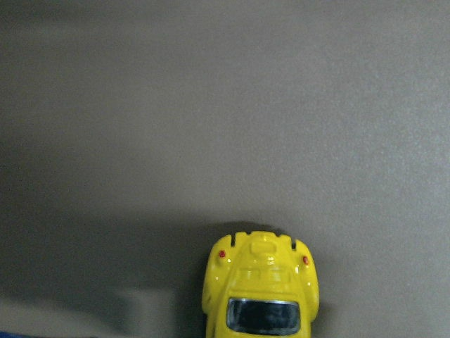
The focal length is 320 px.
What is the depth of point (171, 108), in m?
0.134
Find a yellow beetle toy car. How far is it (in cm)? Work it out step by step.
Position in the image: (261, 284)
Endpoints: (204, 284), (318, 284)
Size in pixels = 318 − 204 = 114 px
True size ≈ 4.4 cm
Distance from the camera = focal length × true size / size in pixels = 320 × 4.4 / 114 = 12.4 cm
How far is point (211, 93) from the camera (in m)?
0.132
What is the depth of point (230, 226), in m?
0.145
